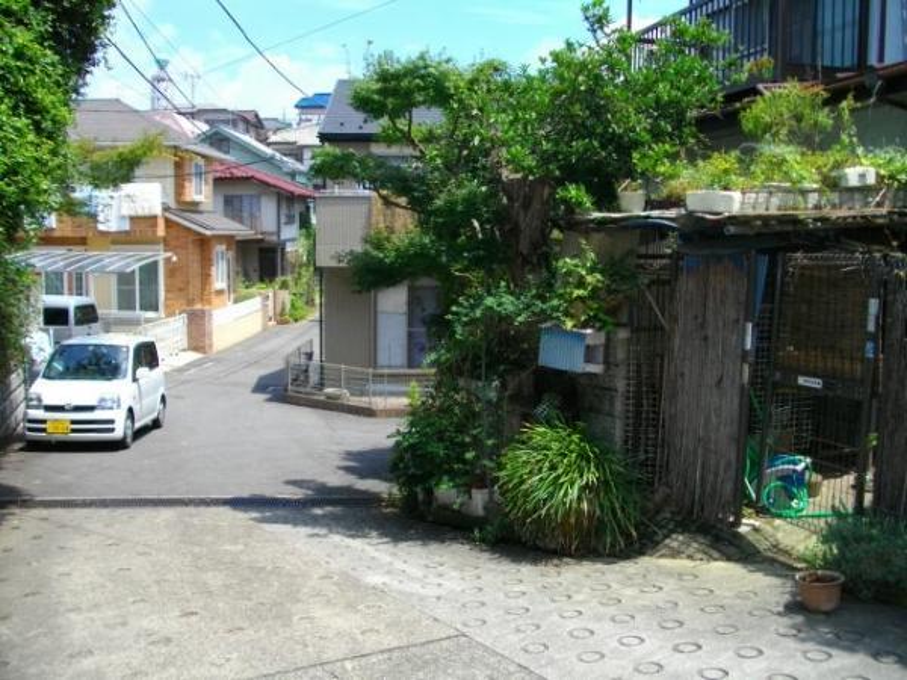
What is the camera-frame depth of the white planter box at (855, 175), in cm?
793.4
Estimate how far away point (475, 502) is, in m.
9.539
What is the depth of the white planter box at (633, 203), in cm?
914.1
